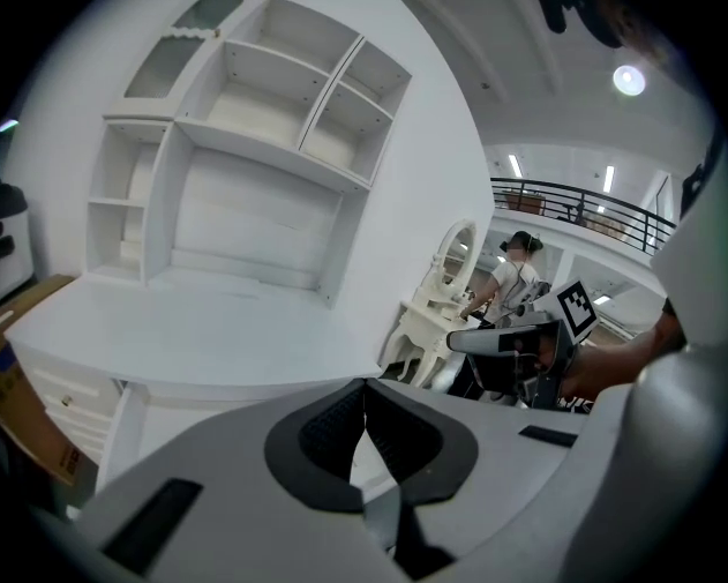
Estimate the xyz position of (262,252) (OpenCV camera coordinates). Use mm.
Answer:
(-454, -177, 707)

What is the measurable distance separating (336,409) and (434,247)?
1429 millimetres

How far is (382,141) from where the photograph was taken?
1.845 feet

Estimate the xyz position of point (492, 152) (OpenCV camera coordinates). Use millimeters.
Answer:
(2948, -3199, 2858)

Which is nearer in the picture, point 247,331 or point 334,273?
point 247,331

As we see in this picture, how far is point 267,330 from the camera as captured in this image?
43.6 cm

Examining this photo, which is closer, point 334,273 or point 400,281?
point 334,273

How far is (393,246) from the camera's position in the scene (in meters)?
1.090

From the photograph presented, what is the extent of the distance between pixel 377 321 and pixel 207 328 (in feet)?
3.530

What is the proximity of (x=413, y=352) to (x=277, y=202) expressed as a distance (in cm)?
151.8

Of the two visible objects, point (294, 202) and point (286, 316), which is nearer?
point (286, 316)

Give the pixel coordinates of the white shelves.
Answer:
(265,106)

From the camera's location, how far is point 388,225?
1.007 metres

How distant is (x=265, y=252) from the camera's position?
28.13 inches

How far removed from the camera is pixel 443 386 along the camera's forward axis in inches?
59.76

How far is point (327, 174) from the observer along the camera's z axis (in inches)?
22.47

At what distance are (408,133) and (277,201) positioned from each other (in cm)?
86.5

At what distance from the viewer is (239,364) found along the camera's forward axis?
295 mm
